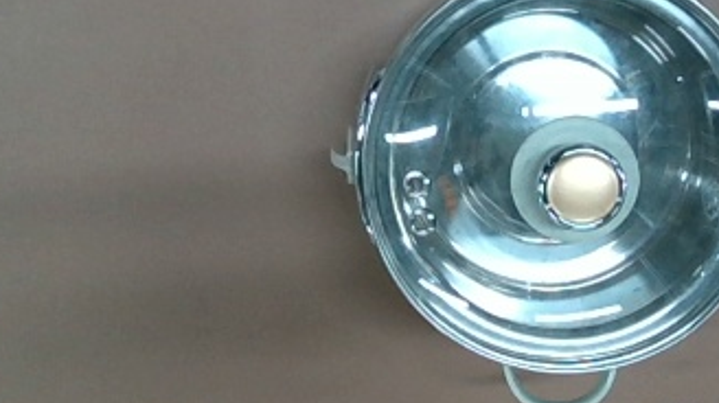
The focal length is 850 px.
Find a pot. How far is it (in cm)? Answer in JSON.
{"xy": [571, 182], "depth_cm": 44.2}
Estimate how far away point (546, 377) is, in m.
0.628
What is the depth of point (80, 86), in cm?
61.2
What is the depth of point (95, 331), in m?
0.628
